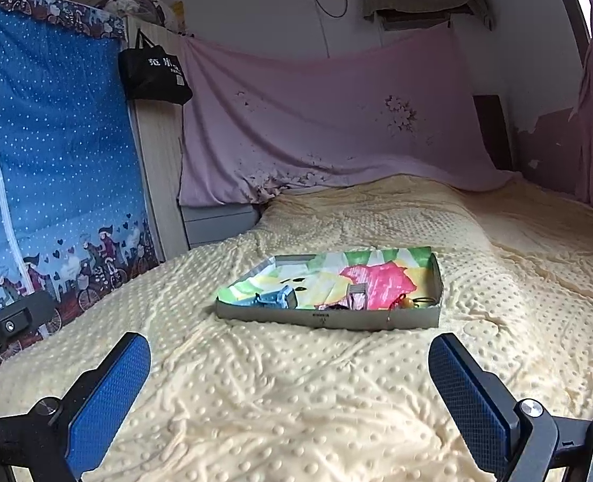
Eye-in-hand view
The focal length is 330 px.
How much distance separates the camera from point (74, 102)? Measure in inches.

38.7 in

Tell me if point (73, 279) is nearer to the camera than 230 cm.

Yes

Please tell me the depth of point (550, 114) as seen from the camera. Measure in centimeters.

111.5 cm

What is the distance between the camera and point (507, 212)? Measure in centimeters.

108.8 cm

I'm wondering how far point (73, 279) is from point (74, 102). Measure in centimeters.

67.7 cm

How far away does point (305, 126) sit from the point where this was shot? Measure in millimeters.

1818 mm

